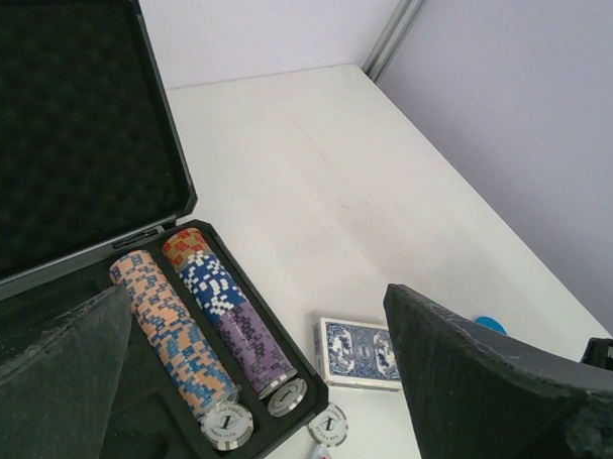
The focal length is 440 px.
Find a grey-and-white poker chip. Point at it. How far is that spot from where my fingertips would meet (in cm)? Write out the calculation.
Where the fingertips would meet: pixel (258, 295), depth ≈ 14.9 cm
Grey-and-white poker chip: pixel (229, 421), depth ≈ 33.2 cm
Ahead = object depth - fingertip depth = 33.2 - 14.9 = 18.3 cm
Right of the fingertips ≈ -2.4 cm
Down from the fingertips ≈ 11.9 cm
Distance = √(ahead² + right² + down²) = √(18.3² + (-2.4)² + 11.9²) = 22.0 cm
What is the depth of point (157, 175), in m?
0.411
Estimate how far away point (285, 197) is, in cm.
55.1
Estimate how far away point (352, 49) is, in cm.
76.5
